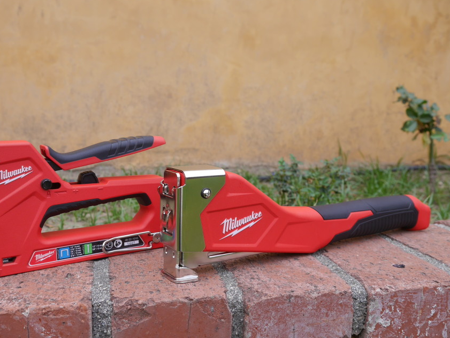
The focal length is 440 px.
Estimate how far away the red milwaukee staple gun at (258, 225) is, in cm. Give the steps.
Opposite edges: (161, 225), (429, 225)
Real span ≈ 28.9 cm
Span in pixels = 429 - 161 = 268 px
Depth = focal length * real span / span in pixels = 440 * 28.9 / 268 = 47.4 cm
